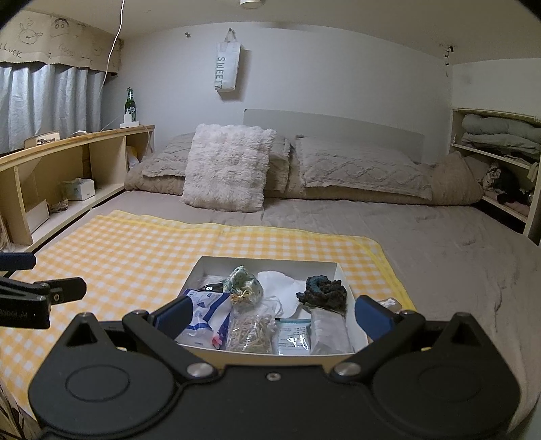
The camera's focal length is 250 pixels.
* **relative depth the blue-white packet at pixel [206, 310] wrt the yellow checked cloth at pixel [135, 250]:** -247 millimetres
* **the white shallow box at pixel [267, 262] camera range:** 558 millimetres
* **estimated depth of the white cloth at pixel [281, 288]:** 533 millimetres
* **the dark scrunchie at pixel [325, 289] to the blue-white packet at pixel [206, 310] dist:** 215 millimetres
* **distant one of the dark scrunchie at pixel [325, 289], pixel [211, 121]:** pixel [211, 121]
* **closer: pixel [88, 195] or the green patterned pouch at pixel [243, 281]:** the green patterned pouch at pixel [243, 281]
